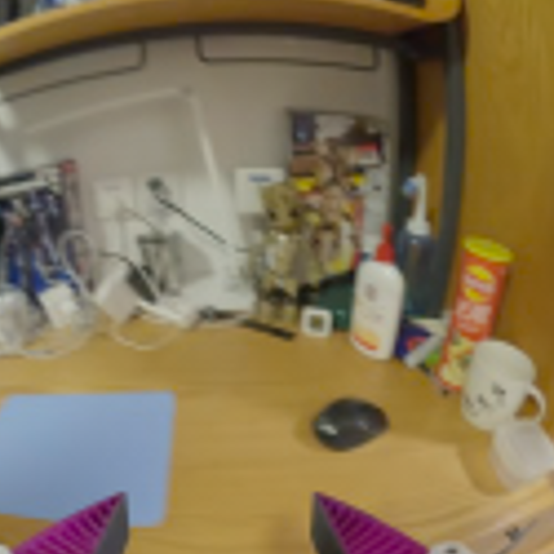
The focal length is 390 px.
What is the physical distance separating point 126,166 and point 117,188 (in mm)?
49

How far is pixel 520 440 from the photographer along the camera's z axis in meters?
0.367

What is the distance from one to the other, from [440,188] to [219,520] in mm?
637

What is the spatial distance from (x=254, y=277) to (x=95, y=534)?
0.663 meters

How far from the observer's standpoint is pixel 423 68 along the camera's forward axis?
2.100ft

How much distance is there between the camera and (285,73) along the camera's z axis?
2.254 ft

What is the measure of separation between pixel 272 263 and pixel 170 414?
356 mm

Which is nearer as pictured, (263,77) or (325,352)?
(325,352)

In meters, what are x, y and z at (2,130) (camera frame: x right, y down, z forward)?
(-0.551, -0.347, 0.627)

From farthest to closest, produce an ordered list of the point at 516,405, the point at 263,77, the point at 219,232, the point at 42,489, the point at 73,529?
1. the point at 219,232
2. the point at 263,77
3. the point at 516,405
4. the point at 42,489
5. the point at 73,529

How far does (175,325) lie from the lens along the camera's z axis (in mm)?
667

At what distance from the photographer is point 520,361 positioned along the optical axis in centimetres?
44.3

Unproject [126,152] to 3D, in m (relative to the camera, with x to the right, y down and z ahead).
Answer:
(-0.284, -0.257, 0.702)

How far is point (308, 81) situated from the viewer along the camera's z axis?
69.8 cm

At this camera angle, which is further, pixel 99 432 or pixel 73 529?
pixel 99 432

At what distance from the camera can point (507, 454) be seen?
35.5 cm

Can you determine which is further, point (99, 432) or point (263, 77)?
point (263, 77)

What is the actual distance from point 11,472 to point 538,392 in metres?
0.668

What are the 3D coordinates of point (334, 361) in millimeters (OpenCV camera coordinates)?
(90, 125, 579)

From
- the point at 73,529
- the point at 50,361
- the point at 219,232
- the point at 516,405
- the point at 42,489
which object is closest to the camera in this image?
the point at 73,529

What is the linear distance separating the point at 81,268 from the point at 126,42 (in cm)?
45.4

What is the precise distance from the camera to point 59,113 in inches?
25.32

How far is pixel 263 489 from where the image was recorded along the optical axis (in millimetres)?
357
